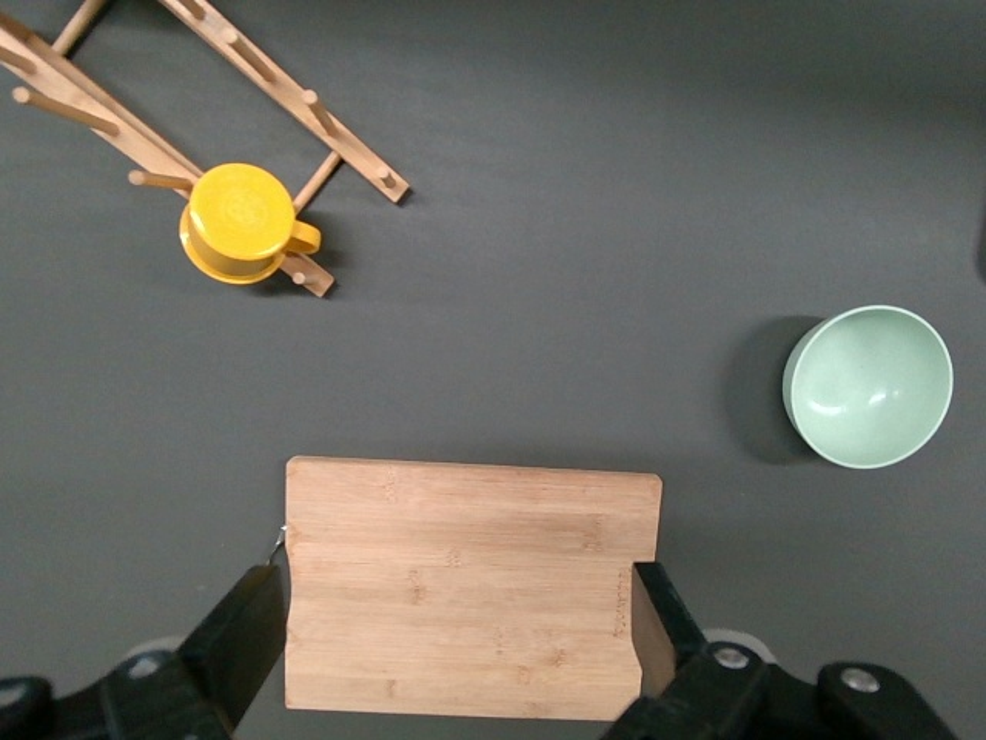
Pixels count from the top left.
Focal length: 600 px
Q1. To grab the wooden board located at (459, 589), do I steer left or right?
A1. Hmm, left.

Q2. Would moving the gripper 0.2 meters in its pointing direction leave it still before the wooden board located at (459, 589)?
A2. yes

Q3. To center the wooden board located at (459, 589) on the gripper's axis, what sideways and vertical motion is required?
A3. The gripper should go 0.024 meters to the left and 0.161 meters down.

